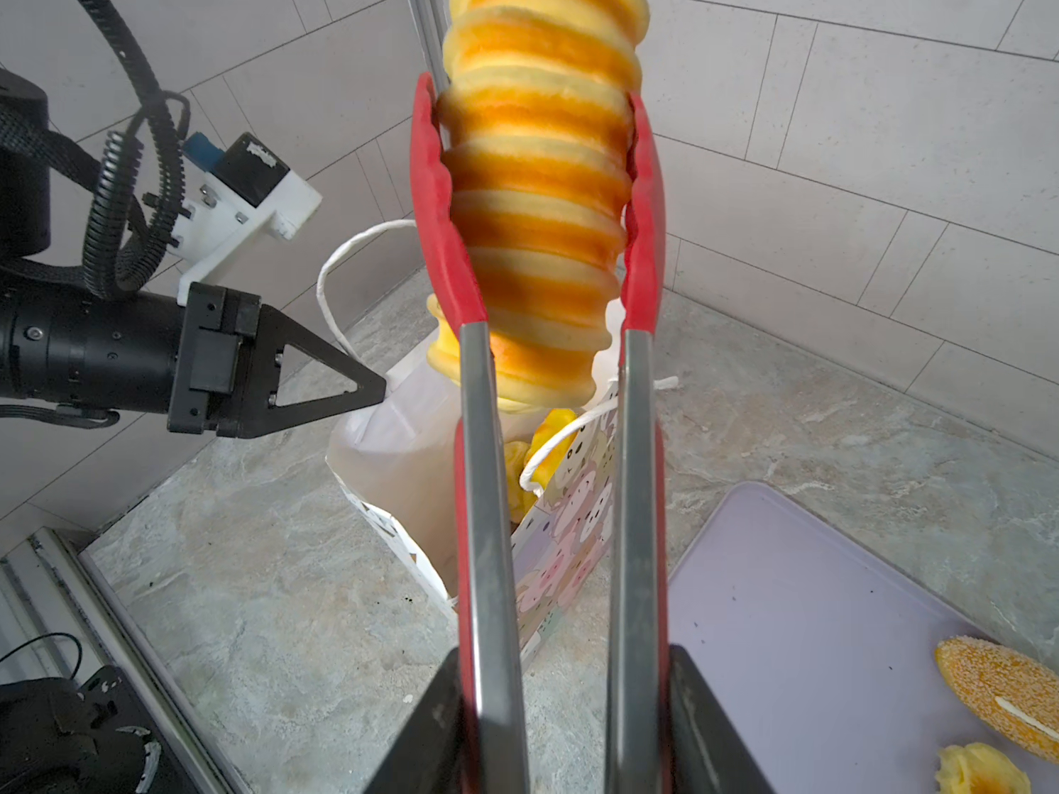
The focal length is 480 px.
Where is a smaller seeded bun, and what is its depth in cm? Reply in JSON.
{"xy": [985, 671], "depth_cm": 38.7}
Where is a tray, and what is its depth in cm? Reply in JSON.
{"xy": [805, 626], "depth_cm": 45.1}
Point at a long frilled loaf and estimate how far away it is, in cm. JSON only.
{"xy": [545, 3], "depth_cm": 11.4}
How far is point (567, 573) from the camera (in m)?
0.39
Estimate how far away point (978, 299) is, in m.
0.49
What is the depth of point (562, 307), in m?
0.12
